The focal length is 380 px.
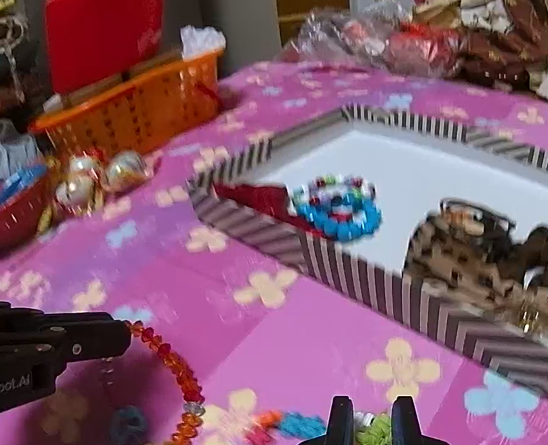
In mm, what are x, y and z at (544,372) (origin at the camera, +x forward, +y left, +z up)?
(129, -119, -63)

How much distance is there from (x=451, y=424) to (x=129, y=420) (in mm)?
167

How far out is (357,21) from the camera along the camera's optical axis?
0.94m

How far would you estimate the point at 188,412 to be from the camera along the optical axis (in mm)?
179

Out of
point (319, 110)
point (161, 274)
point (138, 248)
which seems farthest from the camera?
point (319, 110)

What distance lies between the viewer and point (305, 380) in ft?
0.60

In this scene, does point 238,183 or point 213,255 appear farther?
point 238,183

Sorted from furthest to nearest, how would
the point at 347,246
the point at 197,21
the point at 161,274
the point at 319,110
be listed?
1. the point at 197,21
2. the point at 319,110
3. the point at 161,274
4. the point at 347,246

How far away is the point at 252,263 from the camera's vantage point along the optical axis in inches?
10.78

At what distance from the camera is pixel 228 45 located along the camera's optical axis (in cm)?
165.7

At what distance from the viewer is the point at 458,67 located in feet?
2.64

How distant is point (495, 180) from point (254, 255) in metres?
0.23

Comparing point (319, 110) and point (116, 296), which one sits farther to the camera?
point (319, 110)

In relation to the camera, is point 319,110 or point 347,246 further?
point 319,110

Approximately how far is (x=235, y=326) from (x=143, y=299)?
0.09 m

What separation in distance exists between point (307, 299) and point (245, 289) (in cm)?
4.5

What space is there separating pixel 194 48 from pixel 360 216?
0.45 meters

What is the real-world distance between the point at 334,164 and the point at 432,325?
0.24 meters

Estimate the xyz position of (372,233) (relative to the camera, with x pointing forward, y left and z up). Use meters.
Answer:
(0.268, -0.070, -0.007)

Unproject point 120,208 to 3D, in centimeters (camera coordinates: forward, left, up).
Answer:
(42.0, 17.9, 2.4)

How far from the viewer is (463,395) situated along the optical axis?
0.15 metres

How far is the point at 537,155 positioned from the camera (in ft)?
0.94

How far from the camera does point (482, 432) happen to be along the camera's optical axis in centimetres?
13.3
